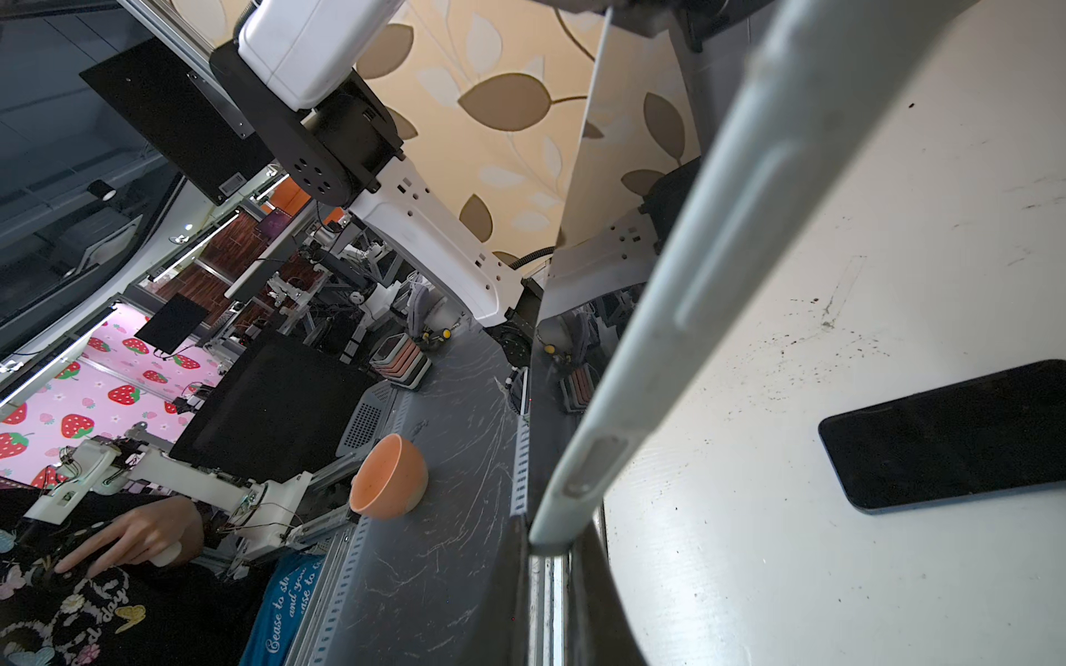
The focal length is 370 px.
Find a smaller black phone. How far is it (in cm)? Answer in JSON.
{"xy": [960, 440], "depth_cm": 24.7}
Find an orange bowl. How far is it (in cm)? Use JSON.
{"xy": [390, 482], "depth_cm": 55.2}
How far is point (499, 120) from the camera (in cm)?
61.5
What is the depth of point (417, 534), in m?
0.563
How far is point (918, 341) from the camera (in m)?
0.297
